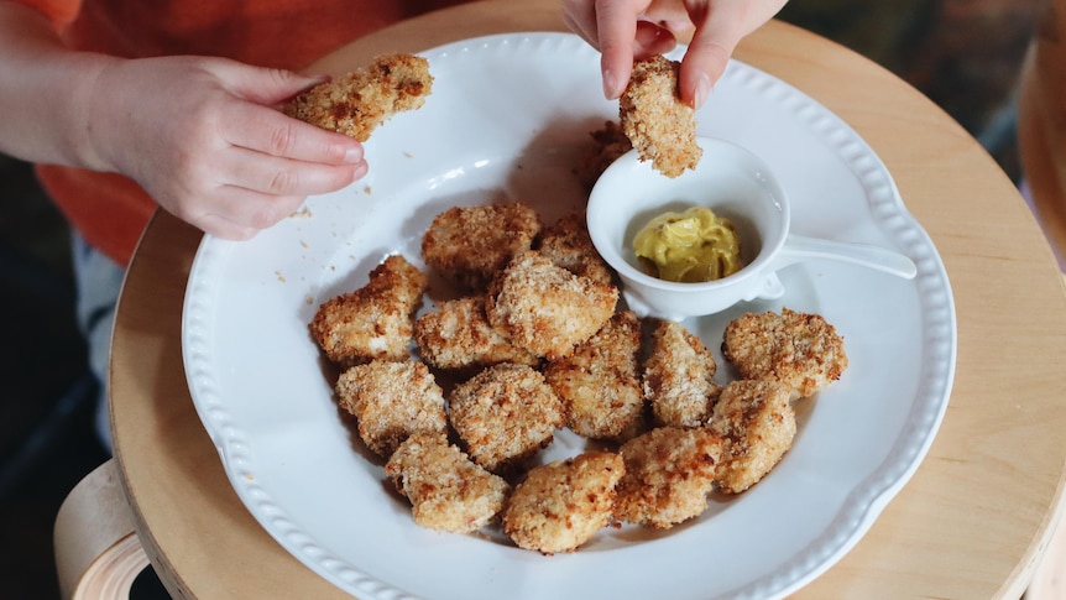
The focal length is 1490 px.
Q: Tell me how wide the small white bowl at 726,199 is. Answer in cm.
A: About 6.3 cm.
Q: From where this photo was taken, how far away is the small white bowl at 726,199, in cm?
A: About 54.0 cm.
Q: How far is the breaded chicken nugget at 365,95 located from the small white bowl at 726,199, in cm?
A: About 13.4 cm.
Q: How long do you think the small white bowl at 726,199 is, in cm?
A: About 11.6 cm.
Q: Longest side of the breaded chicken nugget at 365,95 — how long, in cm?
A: About 5.2 cm.
